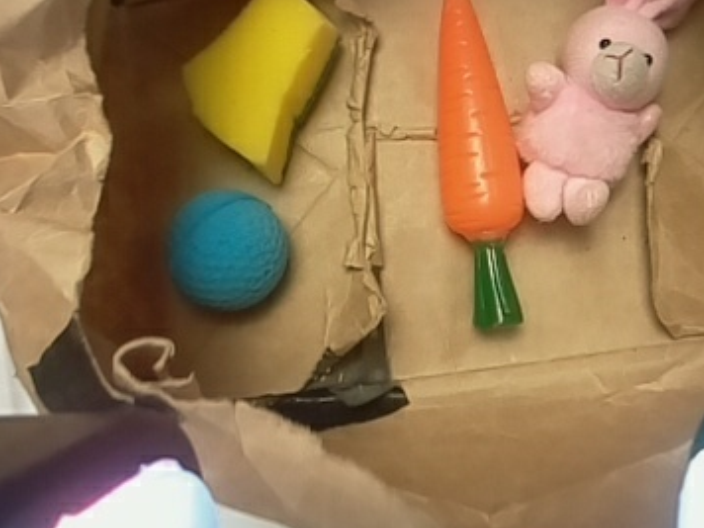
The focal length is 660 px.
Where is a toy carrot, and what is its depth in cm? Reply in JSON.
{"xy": [477, 131], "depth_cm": 22.9}
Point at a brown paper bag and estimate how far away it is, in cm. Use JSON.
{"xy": [2, 42], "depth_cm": 14.1}
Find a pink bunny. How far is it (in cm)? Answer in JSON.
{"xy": [602, 93], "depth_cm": 21.6}
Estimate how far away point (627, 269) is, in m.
0.245
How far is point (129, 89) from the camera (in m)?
0.245
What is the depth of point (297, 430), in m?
0.125
